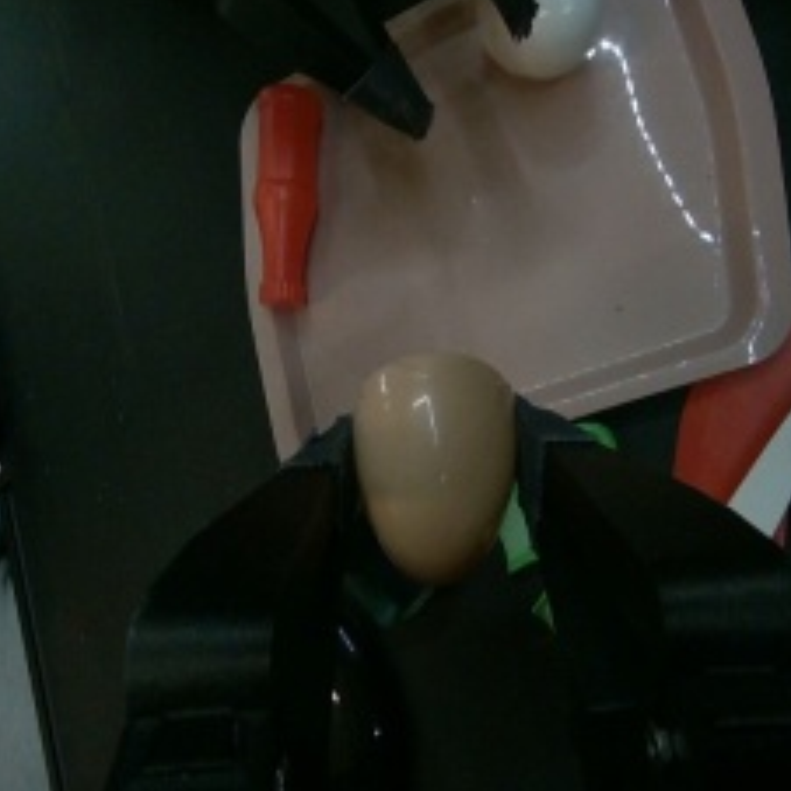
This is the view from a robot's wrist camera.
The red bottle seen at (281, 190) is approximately 3.3 centimetres in width.
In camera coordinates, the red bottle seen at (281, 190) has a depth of 30.8 centimetres.
